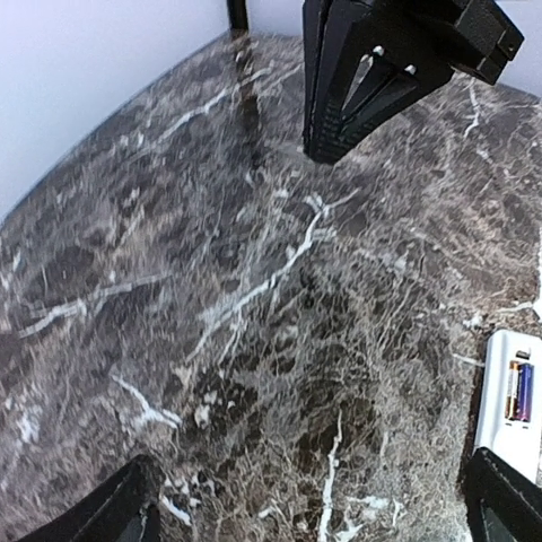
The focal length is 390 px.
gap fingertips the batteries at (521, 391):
215 millimetres.
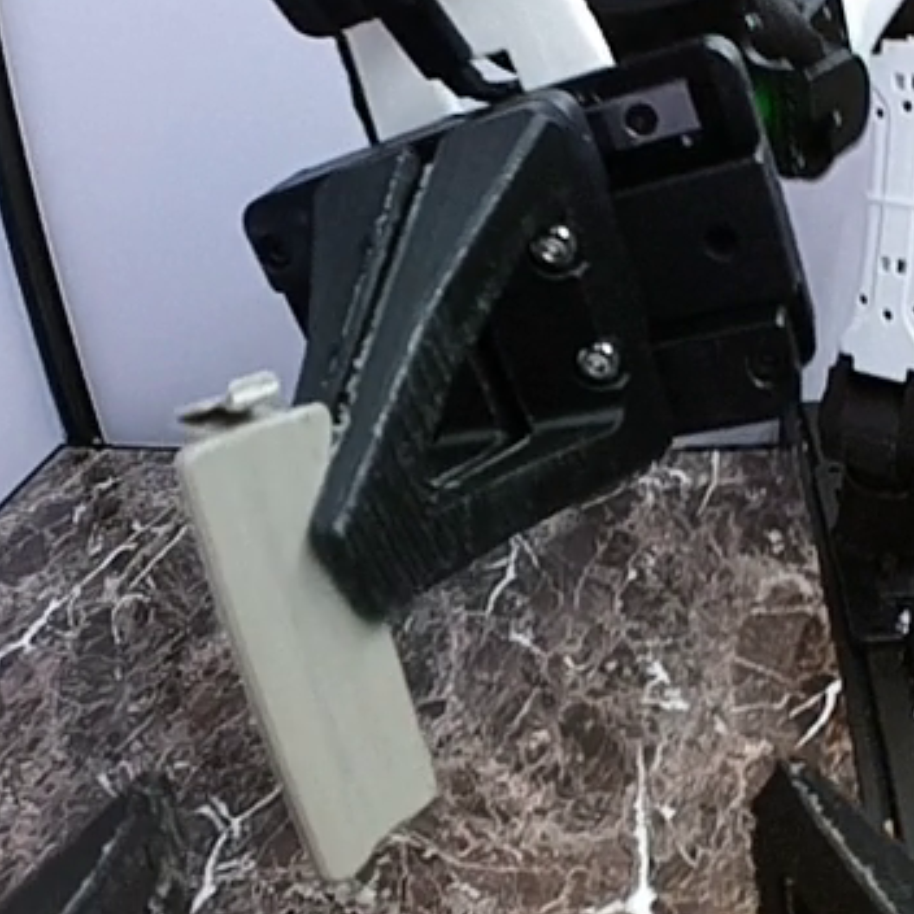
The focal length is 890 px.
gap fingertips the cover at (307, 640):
28 millimetres.
